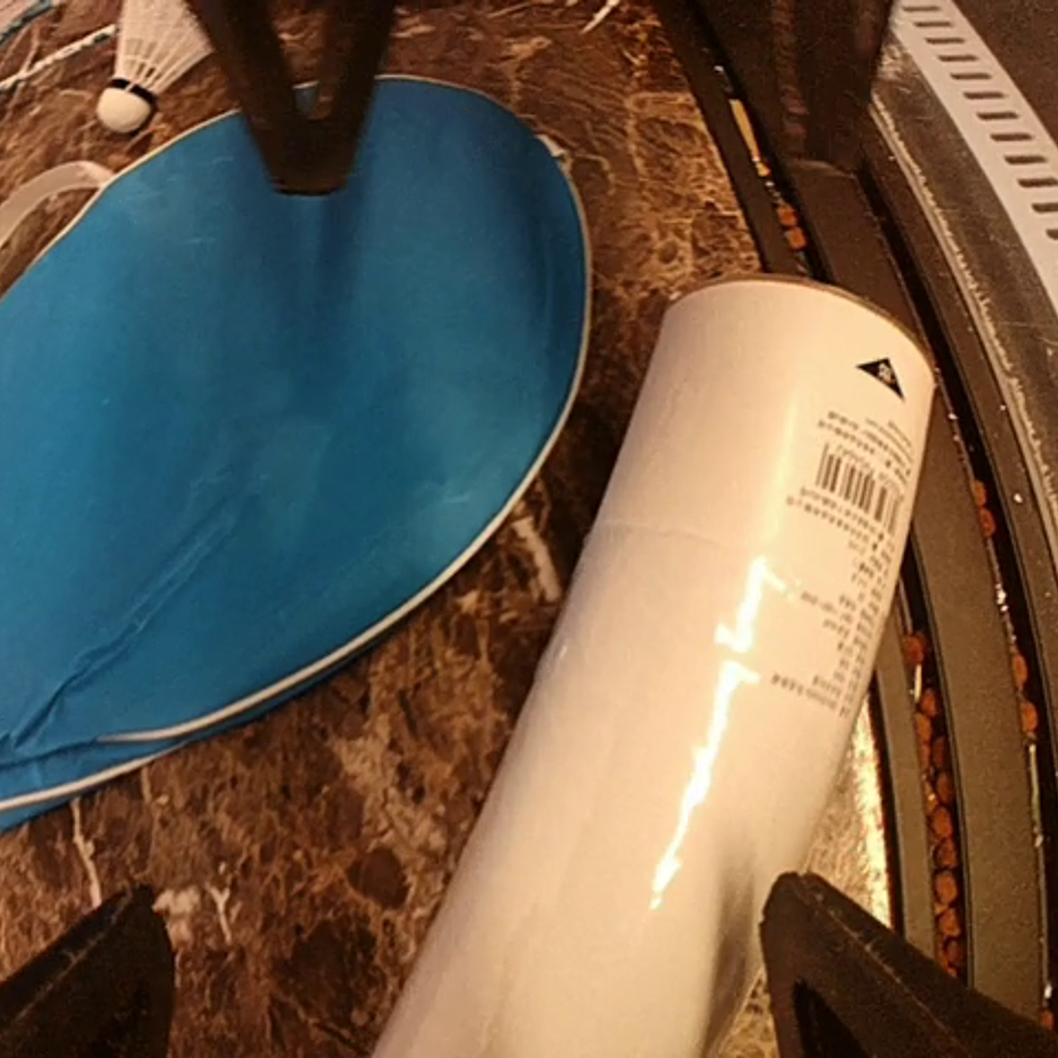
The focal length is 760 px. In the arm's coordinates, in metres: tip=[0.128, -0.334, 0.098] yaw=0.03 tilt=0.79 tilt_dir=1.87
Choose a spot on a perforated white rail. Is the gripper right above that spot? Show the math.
Perforated white rail: at (1028, 159)
Going straight down, the gripper lands at: (512, 903)
Gap right in the image ≈ 0.181 m
Gap up in the image ≈ 0.198 m
Image right, in the arm's axes = (cos(yaw), sin(yaw)) = (cos(0.03), sin(0.03)) = (1.000, 0.030)
Image up, in the arm's axes = (-sin(yaw), cos(yaw)) = (-0.030, 1.000)
Move = gap right * image right + gap up * image up = 0.181 * (1.000, 0.030) + 0.198 * (-0.030, 1.000) = (0.175, 0.203) m
Goal = tip + move = (0.128, -0.334) + (0.175, 0.203) = (0.303, -0.131) m
Distance to move = sqrt(0.175^2 + 0.203^2) = 0.268 m
Lined up (within 0.02 m)? 0.268 >= 0.02, so no
